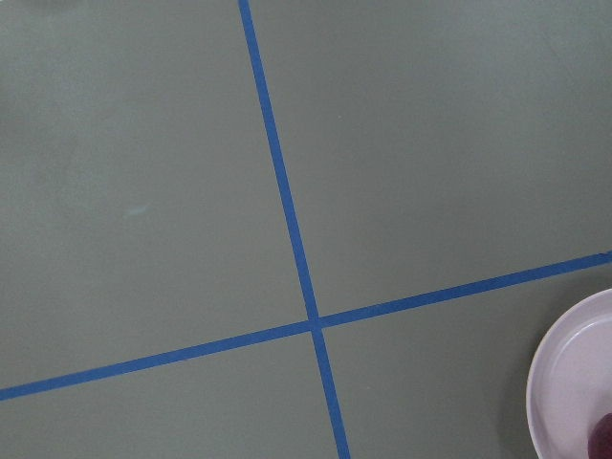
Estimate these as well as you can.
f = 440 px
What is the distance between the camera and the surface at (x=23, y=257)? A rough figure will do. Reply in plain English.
It's about 17 in away.
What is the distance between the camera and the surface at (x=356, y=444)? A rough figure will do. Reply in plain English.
It's about 15 in away.
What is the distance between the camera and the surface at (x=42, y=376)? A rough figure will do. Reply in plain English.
It's about 16 in away.
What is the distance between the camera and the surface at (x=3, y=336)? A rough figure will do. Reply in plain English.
It's about 17 in away.
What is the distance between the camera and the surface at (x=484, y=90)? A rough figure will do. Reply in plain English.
It's about 17 in away.
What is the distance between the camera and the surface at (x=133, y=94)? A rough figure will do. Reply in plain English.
It's about 18 in away.
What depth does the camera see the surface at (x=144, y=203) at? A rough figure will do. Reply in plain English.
Roughly 17 in.
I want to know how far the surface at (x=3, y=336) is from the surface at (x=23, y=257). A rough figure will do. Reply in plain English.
Best guess: 3 in.
